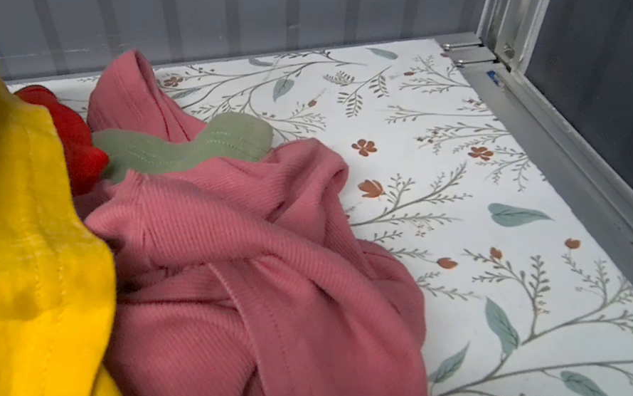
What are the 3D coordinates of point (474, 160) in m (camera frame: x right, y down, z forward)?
(0.099, -0.022, 0.332)

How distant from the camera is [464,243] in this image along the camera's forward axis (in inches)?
10.98

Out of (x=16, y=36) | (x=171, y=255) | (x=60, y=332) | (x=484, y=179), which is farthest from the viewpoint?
(x=16, y=36)

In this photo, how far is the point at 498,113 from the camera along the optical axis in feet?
1.273

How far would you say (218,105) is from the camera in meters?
0.371

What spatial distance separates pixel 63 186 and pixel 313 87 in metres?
0.247

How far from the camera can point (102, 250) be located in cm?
13.3

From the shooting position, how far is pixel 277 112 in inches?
14.41

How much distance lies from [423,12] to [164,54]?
0.252 meters

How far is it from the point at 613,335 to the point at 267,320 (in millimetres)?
174

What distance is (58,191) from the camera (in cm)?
17.4

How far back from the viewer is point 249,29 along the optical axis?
0.455 metres

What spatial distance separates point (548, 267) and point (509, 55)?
283 mm

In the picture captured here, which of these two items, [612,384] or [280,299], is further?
[612,384]

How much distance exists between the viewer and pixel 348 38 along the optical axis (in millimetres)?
483

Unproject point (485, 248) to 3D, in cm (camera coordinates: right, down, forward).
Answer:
(8.9, 2.6, 27.7)

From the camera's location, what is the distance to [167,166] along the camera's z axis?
0.900ft

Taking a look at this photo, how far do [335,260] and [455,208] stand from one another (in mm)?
148

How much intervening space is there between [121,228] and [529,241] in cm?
22.1

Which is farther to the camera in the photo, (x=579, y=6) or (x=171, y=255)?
(x=579, y=6)

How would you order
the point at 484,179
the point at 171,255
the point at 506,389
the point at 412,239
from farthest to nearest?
the point at 484,179, the point at 412,239, the point at 506,389, the point at 171,255

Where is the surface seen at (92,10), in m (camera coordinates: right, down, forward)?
(-0.205, -0.159, 0.411)

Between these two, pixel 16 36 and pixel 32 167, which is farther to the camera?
pixel 16 36
